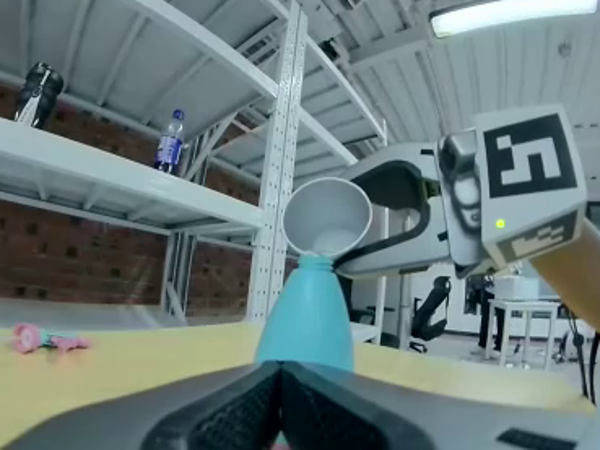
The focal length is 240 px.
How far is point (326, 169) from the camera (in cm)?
125.0
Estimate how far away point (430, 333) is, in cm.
250.2
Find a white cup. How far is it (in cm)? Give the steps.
Location: (329, 212)
Edge pixels: (286, 209), (369, 225)
Span in the image = sqrt((369 - 286)^2 + (225 - 209)^2) = 85 px
Real span ≈ 7.3 cm
Depth = focal length * real span / span in the image = 240 * 7.3 / 85 = 20.6 cm
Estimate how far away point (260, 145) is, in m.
1.081
